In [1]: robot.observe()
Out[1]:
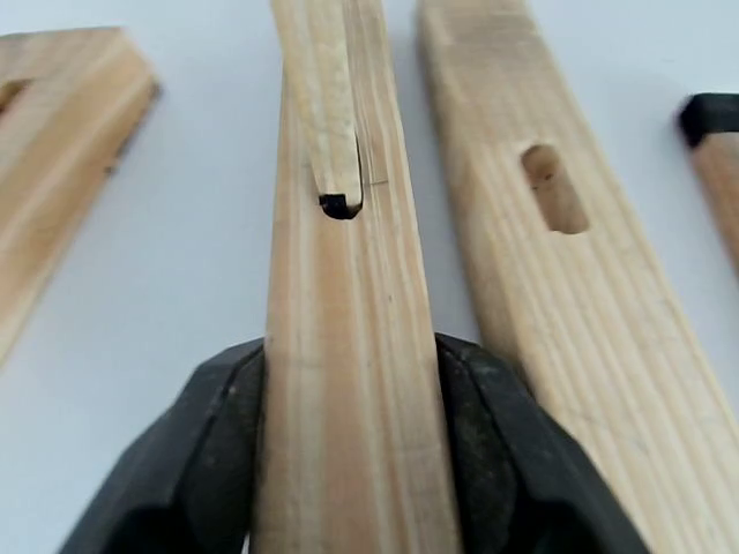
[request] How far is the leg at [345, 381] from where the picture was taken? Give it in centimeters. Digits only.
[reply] 8.0
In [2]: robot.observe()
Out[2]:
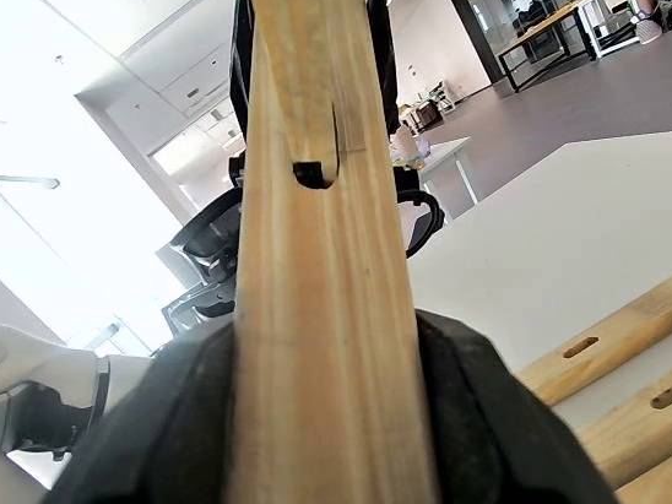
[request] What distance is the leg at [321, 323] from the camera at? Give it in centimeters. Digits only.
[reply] 7.7
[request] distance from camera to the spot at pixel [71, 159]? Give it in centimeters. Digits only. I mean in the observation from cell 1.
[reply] 13.4
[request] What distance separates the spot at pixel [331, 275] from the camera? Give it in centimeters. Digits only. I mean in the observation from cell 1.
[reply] 9.2
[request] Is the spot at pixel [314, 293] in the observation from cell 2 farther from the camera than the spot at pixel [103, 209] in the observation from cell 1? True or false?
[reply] False
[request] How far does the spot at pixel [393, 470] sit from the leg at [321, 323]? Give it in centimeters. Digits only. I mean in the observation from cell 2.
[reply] 3.1
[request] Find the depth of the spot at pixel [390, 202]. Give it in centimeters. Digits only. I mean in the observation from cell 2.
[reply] 9.2
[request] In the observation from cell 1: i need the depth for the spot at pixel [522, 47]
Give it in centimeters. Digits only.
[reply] 13.2
